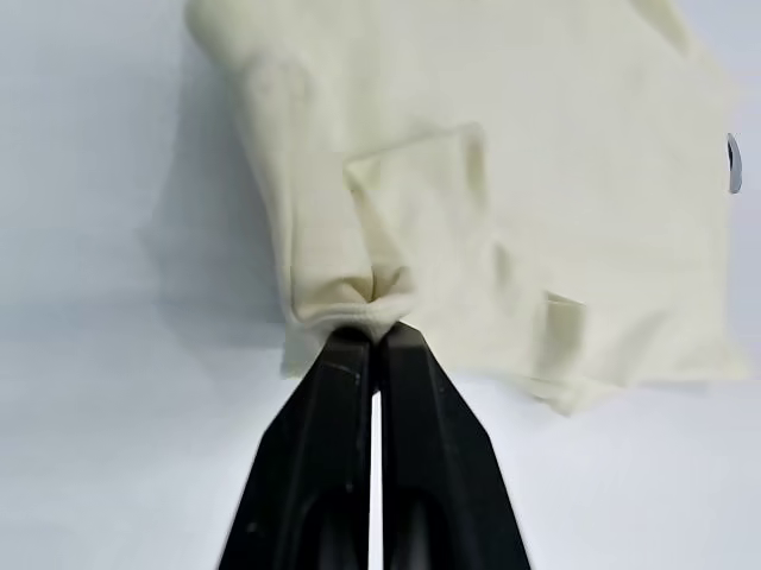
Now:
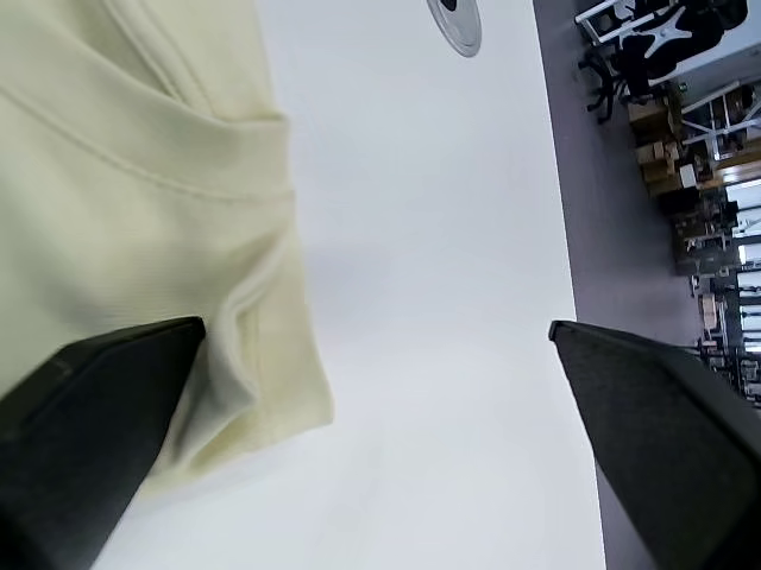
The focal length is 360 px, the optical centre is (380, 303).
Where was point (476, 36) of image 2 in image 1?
out of view
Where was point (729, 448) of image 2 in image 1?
on the gripper
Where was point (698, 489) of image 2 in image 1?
on the gripper
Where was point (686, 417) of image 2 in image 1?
on the gripper
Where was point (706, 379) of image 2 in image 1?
on the gripper
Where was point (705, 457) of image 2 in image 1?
on the gripper
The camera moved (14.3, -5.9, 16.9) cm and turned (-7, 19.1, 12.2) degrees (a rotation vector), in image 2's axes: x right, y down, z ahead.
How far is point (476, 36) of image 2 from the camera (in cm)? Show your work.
Match in image 1: out of view, so can't triangulate
Estimated depth ≈ 23.2 cm
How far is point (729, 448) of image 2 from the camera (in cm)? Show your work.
Match in image 1: it moves with the camera, so can't triangulate
Estimated depth ≈ 4.7 cm
